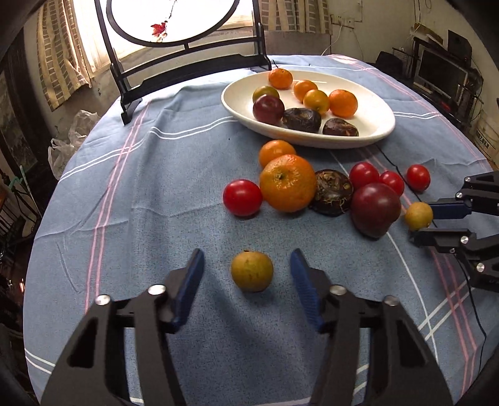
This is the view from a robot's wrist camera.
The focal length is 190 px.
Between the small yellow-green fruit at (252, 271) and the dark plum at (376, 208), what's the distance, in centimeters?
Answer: Approximately 9.3 centimeters
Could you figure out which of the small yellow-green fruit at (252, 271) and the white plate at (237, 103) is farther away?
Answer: The white plate
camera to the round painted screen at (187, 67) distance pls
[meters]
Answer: Approximately 0.343 meters
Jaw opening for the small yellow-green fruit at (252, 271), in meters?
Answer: Approximately 0.026 meters
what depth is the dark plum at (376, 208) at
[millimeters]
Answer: Approximately 111 millimeters
